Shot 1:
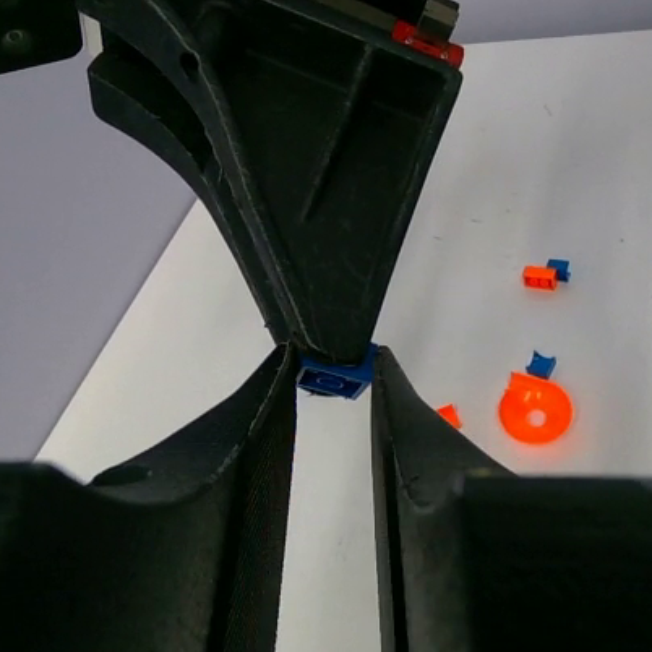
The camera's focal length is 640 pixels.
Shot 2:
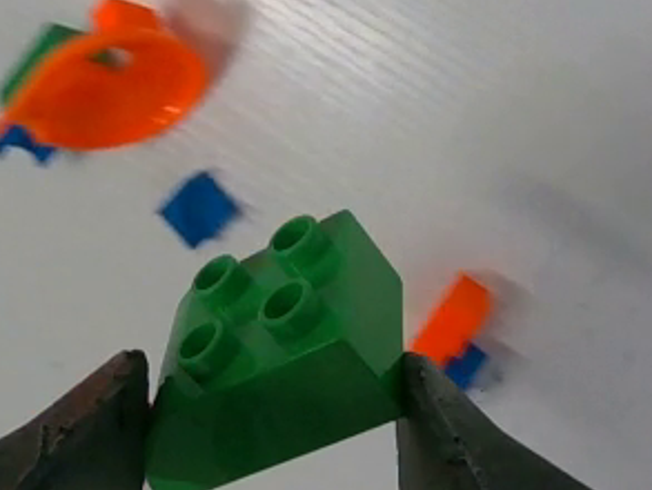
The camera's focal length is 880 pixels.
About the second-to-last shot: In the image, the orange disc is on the right.
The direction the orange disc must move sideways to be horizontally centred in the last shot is right.
